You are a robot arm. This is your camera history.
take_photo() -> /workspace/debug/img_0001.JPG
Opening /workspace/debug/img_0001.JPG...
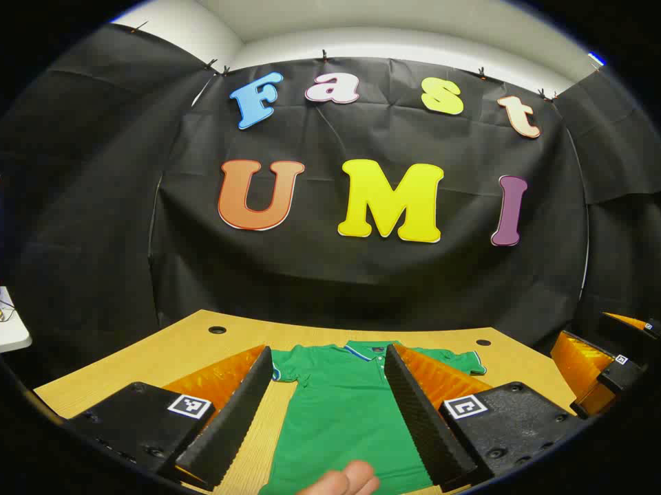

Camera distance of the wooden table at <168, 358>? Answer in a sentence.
Its depth is about 0.317 meters.
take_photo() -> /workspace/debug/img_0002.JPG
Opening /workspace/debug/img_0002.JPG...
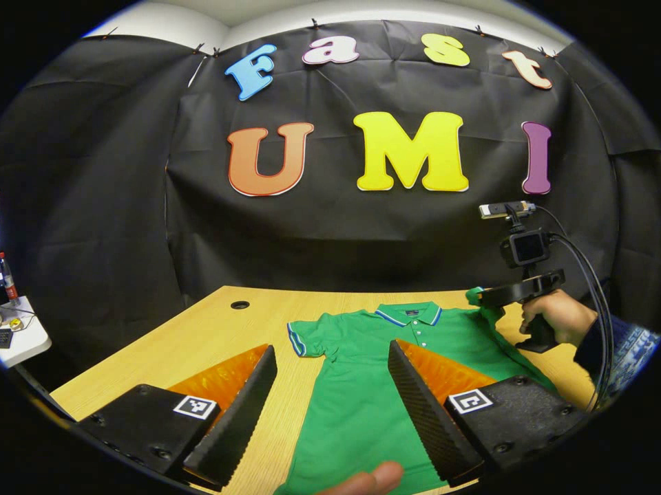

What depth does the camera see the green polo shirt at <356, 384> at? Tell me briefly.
0.249 meters, roughly.
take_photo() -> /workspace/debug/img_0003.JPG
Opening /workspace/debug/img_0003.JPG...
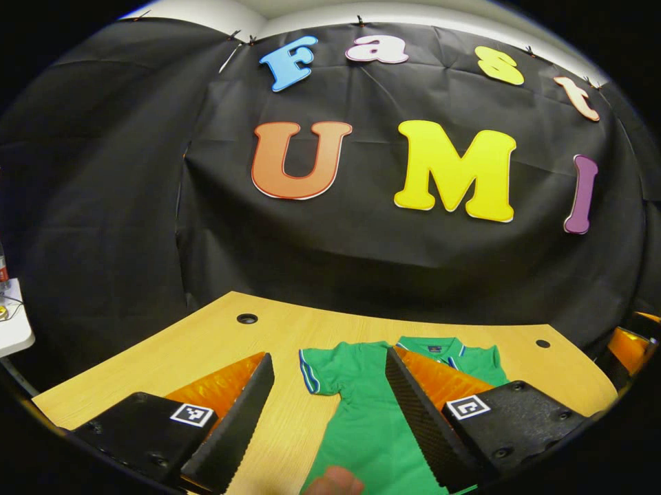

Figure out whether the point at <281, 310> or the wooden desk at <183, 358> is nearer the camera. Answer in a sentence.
The wooden desk at <183, 358> is closer.
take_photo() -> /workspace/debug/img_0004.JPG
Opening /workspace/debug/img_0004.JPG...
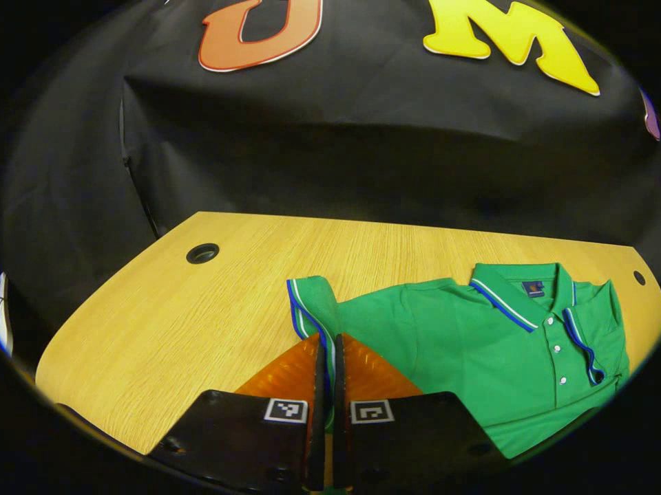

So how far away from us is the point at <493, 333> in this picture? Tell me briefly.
Depth: 0.141 meters.
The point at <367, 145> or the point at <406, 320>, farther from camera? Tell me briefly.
Farther: the point at <367, 145>
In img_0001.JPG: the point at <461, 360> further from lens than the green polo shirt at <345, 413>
Yes.
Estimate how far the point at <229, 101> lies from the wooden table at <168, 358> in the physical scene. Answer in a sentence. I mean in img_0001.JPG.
I'd say 1.100 meters.
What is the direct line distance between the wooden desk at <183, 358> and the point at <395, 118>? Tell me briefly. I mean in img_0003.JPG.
0.789 meters
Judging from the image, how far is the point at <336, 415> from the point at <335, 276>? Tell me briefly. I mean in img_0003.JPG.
Just about 0.404 meters.
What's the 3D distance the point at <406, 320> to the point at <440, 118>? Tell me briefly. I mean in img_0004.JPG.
Estimated: 0.269 meters.
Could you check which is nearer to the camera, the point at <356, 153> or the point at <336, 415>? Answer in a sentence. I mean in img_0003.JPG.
The point at <336, 415> is nearer.
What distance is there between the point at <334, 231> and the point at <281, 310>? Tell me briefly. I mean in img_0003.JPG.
Straight line: 0.268 meters.
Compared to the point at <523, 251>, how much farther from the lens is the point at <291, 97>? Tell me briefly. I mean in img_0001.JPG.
0.094 meters more distance.
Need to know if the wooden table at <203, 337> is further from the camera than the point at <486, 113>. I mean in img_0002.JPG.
No.
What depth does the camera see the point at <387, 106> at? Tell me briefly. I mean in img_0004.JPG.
Maybe 0.216 meters.
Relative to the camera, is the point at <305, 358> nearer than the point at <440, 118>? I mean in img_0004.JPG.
Yes.
